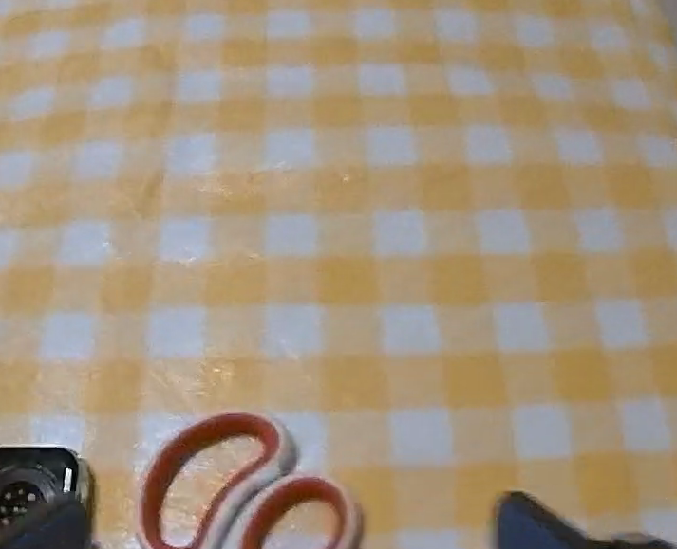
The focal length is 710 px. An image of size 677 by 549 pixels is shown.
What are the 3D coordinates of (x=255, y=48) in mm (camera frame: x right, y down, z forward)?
(-36, -102, 305)

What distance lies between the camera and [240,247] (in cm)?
25.1

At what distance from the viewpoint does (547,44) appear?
31.4cm

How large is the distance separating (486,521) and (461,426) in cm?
3.2

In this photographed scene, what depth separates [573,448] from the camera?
0.696ft

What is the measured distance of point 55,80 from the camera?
0.30m

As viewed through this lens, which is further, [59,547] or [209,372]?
[209,372]

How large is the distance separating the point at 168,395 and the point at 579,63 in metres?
0.23

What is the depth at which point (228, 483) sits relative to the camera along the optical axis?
0.643ft

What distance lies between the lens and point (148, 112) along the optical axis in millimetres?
285

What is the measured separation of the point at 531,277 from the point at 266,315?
95 millimetres

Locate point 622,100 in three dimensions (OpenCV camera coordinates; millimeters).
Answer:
(129, -80, 297)

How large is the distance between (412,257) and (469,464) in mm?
77

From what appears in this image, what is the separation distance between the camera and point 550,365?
0.23m

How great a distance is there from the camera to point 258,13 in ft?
1.04

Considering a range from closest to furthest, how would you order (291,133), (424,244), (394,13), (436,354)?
(436,354) → (424,244) → (291,133) → (394,13)

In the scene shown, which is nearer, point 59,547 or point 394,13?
point 59,547

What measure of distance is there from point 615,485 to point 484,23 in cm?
21.9

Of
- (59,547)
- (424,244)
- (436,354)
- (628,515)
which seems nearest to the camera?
(59,547)

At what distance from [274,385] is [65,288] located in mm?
86

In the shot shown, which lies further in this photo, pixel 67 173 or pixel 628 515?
pixel 67 173

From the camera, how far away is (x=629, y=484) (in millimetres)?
206

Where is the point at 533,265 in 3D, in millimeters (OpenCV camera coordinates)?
(70, -4, 250)
